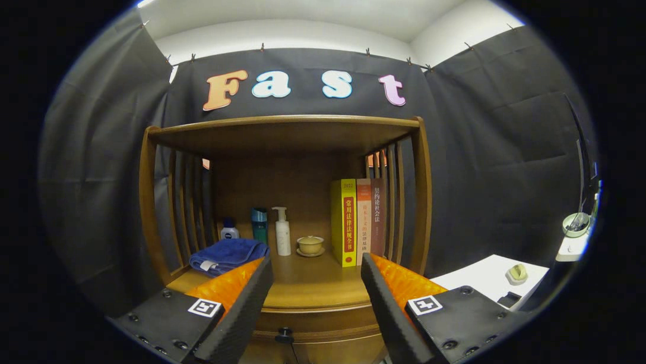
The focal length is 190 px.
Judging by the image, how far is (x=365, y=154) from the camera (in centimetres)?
65.6

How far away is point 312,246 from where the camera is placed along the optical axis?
574mm

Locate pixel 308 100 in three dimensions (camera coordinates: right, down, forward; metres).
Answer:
(-0.063, -0.417, 0.796)

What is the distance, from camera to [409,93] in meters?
0.87

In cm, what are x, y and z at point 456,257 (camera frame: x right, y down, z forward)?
(76.3, 49.3, 83.4)

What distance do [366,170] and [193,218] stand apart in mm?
591

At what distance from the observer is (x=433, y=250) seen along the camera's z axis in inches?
32.72

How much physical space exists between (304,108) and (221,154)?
429 millimetres

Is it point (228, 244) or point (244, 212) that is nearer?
point (228, 244)

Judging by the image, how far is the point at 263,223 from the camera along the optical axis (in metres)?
0.58

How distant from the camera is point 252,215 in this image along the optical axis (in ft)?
1.93

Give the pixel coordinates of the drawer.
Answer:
(319, 323)

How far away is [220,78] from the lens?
0.75m

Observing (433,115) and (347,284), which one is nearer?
(347,284)

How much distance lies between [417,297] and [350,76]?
3.325 ft

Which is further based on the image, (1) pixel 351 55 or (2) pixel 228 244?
(1) pixel 351 55

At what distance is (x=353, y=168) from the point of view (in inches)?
27.49

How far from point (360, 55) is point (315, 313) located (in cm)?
124.8
